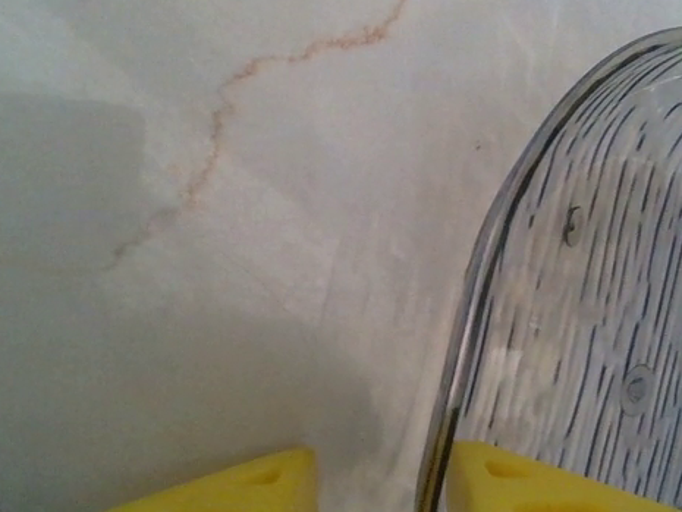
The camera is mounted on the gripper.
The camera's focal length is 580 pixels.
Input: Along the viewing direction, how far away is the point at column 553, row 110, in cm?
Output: Estimated at 11.0 centimeters.
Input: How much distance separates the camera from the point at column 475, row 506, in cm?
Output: The camera is 7.0 centimeters from the point at column 475, row 506.
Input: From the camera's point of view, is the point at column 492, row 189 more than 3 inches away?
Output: Yes
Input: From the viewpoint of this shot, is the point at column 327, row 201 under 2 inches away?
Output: No
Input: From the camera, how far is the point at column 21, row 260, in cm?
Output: Roughly 7.3 centimeters from the viewpoint.
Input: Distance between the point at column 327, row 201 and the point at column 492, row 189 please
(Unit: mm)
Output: 33 millimeters or so.
